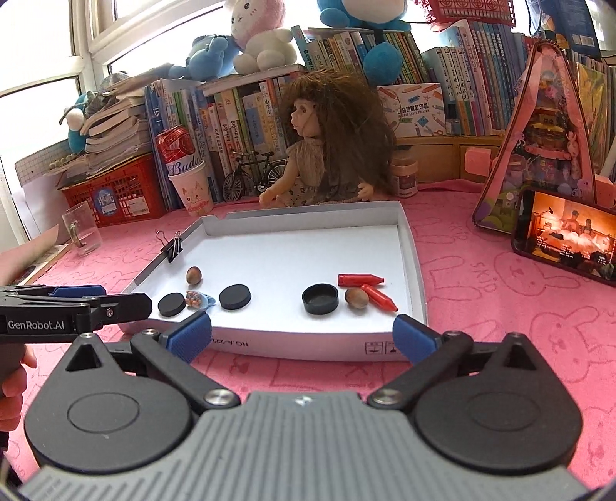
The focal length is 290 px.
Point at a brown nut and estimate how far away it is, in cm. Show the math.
Pixel: (358, 300)
Edges: (344, 298), (368, 298)
Size in the image = 368 − 344 = 24 px
Actual size ≈ 2.1 cm
Depth = focal length × actual size / size in the image = 290 × 2.1 / 24 = 25.4 cm
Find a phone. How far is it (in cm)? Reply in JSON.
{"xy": [546, 225], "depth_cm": 24.0}
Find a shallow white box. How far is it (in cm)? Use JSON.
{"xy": [274, 251], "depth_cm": 37.0}
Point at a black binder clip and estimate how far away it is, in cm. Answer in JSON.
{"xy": [172, 247], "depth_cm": 35.8}
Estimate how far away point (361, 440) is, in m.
0.04
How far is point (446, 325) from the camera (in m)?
0.21
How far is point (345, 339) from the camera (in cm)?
18.9
